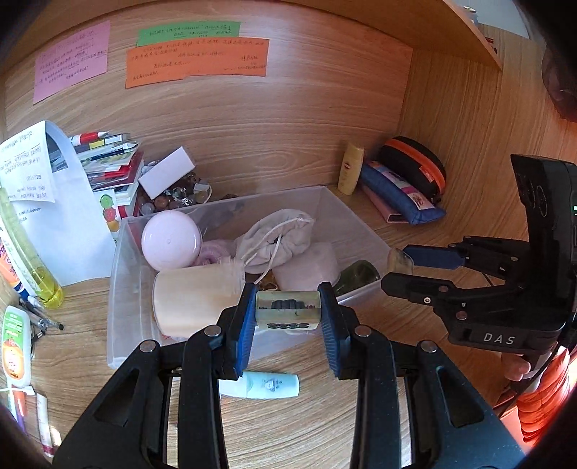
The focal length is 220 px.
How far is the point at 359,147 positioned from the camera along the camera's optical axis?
369 mm

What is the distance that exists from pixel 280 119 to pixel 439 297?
33.4cm

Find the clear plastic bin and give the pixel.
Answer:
[116,288]

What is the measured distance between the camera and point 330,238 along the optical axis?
29.7 centimetres

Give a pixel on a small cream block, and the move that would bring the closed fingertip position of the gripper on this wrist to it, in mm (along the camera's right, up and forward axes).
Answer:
[288, 305], offset (0, -2, -20)

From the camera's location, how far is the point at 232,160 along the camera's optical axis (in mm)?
342

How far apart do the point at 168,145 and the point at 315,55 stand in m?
0.273

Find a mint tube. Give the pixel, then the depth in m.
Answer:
(267,385), 0.151 m

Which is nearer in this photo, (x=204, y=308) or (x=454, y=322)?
(x=454, y=322)

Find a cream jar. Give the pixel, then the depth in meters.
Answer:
[197, 297], 0.134 meters

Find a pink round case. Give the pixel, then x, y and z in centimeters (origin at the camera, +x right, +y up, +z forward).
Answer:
(171, 239), at (-11.0, -0.6, 18.6)

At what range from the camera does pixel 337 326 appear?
0.081 metres

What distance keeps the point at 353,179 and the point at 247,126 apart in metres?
0.219

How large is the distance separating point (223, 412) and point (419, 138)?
0.542 meters

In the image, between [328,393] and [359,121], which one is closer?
[328,393]

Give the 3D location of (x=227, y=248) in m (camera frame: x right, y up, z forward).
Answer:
(-0.071, -0.017, 0.249)

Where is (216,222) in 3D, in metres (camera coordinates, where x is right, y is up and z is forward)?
(-0.084, 0.013, 0.250)

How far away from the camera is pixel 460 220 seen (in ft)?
1.105

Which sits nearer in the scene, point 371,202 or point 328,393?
point 328,393

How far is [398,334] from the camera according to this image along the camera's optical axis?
0.208m

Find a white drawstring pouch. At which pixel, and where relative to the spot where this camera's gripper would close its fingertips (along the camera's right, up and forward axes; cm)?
(277,239), offset (-1.0, 2.9, 7.5)

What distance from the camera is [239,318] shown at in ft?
0.282

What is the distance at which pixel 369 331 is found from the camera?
7.6cm
